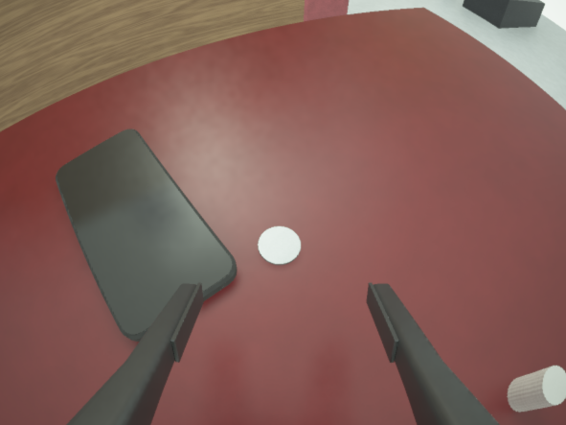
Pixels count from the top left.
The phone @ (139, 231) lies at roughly 179 mm from the camera.
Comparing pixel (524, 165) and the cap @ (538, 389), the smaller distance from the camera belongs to the cap @ (538, 389).
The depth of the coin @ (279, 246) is 184 mm.
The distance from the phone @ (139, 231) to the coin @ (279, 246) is 79 mm.
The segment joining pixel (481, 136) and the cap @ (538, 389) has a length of 203 mm.
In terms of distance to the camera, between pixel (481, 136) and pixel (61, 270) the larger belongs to pixel (481, 136).
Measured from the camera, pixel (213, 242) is 177 mm away.
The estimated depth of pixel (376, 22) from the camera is 360 mm.
